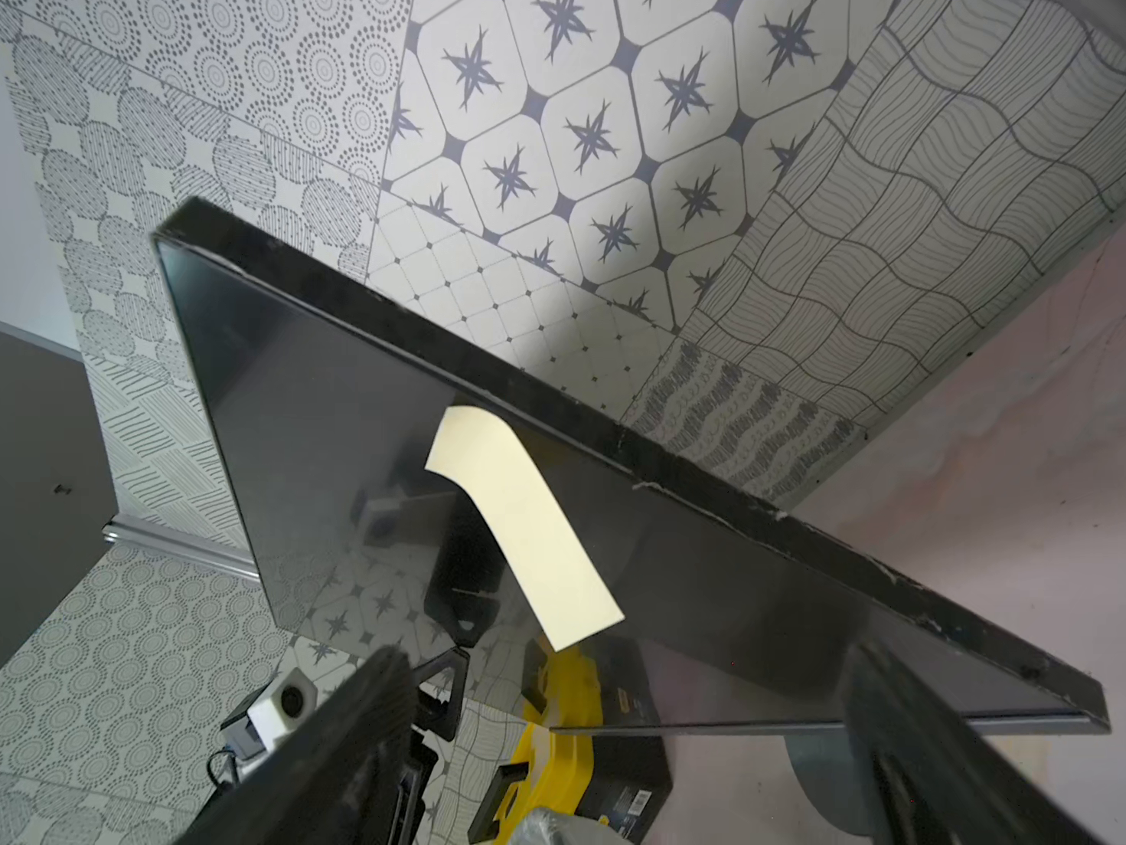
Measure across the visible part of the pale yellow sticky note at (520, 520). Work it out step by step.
Physical span ≈ 7.5 cm
Opposite edges: (444, 414), (598, 630)
Apparent span = √((598 - 444)² + (630 - 414)²) = 265 px
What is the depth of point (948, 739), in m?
0.07
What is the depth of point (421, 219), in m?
0.53
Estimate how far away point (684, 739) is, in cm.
74.1
